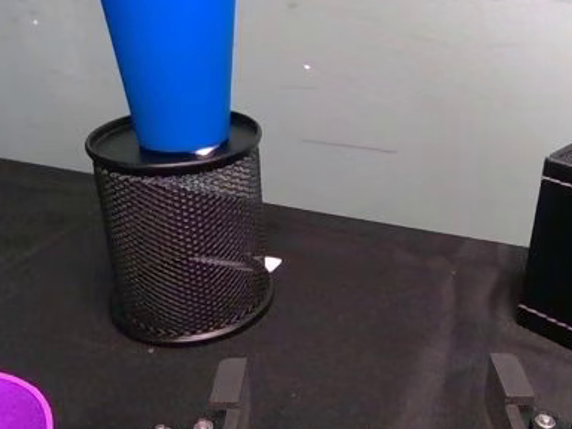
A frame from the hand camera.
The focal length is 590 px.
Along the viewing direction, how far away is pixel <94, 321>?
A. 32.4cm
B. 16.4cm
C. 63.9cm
A.
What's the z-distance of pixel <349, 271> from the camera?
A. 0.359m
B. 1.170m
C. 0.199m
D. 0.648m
A.
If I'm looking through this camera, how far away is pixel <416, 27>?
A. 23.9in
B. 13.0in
A.
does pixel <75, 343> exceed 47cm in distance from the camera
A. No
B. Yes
A.
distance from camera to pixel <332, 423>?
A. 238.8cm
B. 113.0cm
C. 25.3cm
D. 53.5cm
C.
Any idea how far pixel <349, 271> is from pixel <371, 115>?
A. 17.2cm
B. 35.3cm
B.
